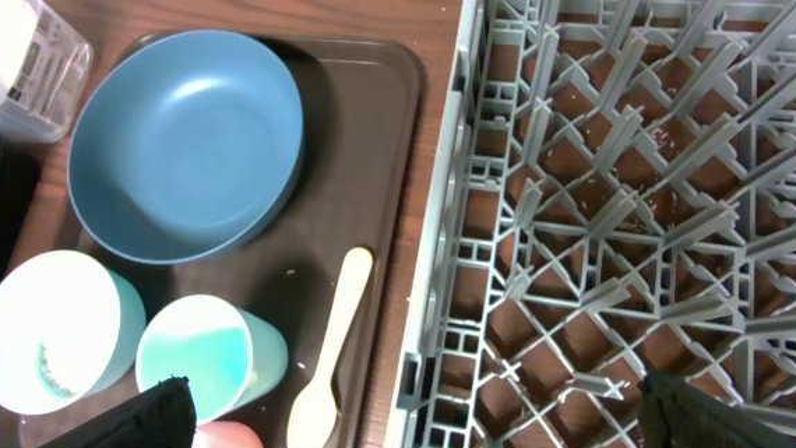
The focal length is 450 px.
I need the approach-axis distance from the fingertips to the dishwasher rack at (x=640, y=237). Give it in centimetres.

22.6

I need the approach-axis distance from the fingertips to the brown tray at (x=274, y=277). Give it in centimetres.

25.2

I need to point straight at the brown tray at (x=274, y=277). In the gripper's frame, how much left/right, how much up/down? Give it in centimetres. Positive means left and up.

(11.0, -10.2)

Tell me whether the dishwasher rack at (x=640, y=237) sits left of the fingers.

no

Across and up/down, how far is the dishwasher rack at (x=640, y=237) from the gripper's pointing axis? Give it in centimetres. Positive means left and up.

(-16.4, -5.5)

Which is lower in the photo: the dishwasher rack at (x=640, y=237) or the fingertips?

the fingertips

